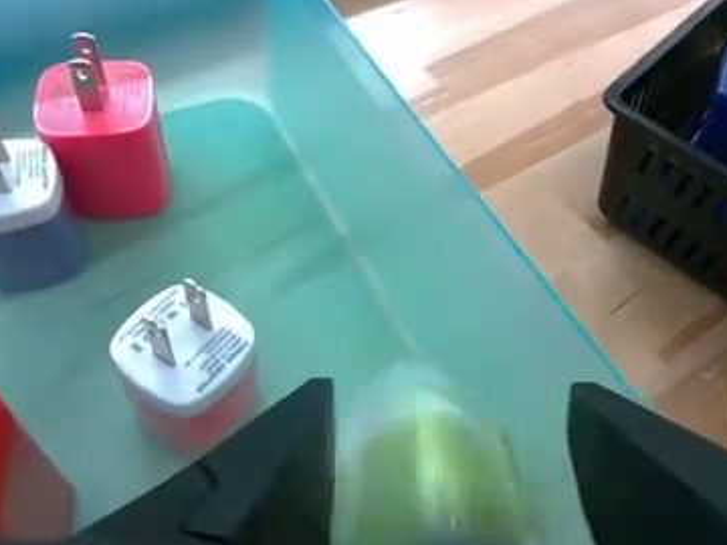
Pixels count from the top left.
Relative to the camera, the surface at (237, 398) sits at a depth of 169 mm.
The distance from the camera to the surface at (554, 7) minus the distance to the surface at (721, 190) comes out to 146 mm.
Judging by eye, the surface at (130, 107) is 209 mm from the camera.
The actual distance between the surface at (725, 202) and the surface at (554, 7) is close to 185 mm.
The surface at (441, 374) is at a depth of 201 mm.
Between the surface at (552, 15) and the surface at (725, 202), the nearer to the camera turns out to be the surface at (725, 202).
The surface at (441, 374) lies at a distance from the surface at (130, 107) of about 128 mm.
